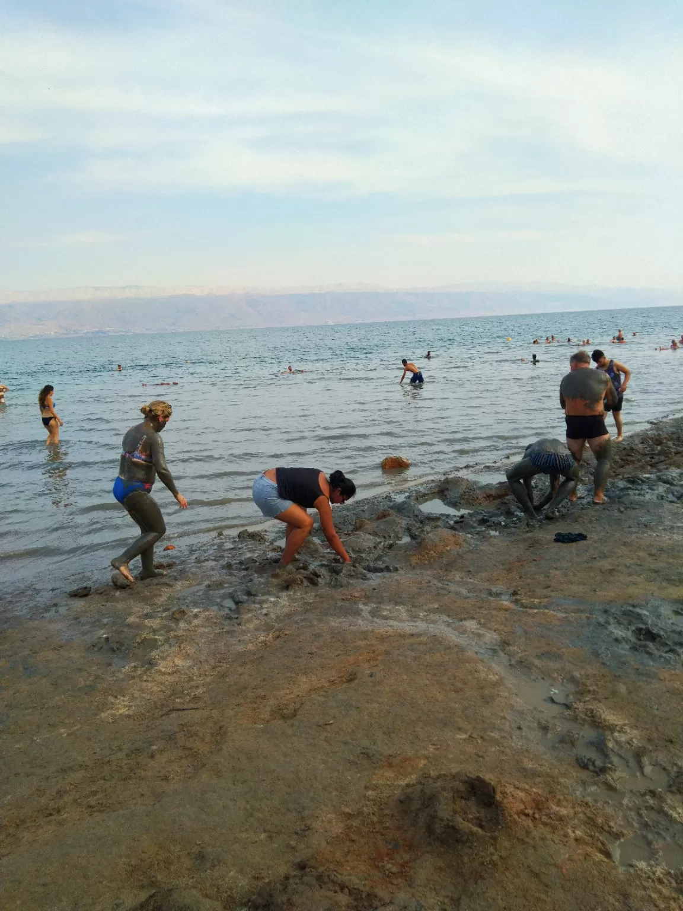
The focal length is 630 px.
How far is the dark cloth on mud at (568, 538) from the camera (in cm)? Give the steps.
Edge pixels: (553, 537), (587, 537)
Actual span ≈ 35.8 cm
Apparent span = 587 - 553 = 34 px
Depth = focal length * actual span / apparent span = 630 * 35.8 / 34 = 663.4 cm
